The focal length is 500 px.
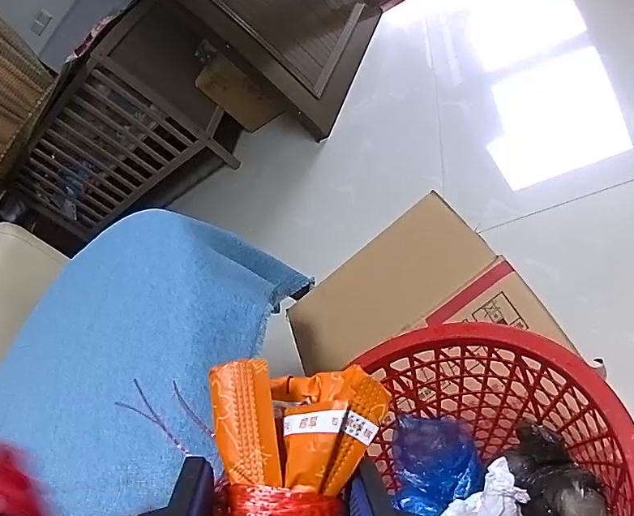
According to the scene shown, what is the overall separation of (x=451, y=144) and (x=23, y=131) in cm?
197.9

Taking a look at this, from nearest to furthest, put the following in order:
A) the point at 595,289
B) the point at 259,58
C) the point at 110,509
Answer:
the point at 110,509
the point at 595,289
the point at 259,58

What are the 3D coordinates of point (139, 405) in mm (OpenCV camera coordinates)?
(-137, 112, 355)

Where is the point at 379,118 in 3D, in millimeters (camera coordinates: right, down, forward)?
(214, -470, 1629)

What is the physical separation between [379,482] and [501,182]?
1.110 metres

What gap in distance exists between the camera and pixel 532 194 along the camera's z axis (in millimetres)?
1021

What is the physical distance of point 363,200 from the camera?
4.643 ft

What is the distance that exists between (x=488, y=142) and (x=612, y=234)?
1.528 feet

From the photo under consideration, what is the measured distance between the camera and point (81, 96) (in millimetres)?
1948

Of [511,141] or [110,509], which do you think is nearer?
[110,509]

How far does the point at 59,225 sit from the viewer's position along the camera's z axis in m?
2.713

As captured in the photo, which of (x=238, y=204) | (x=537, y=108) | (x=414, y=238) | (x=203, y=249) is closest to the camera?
(x=203, y=249)

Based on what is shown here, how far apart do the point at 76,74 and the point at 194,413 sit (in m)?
2.009

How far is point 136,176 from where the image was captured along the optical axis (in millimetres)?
2339

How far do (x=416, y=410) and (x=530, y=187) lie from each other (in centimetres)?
87.6

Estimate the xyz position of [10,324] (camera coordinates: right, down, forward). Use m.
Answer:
(-0.690, 0.130, 0.968)

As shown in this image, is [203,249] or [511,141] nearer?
[203,249]

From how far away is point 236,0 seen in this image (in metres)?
1.565

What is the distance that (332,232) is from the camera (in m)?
1.424

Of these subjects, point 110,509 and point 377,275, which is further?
point 377,275

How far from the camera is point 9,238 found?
104.1 cm

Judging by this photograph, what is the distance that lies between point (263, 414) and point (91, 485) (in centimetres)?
31.3

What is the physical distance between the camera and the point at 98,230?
269.3 centimetres
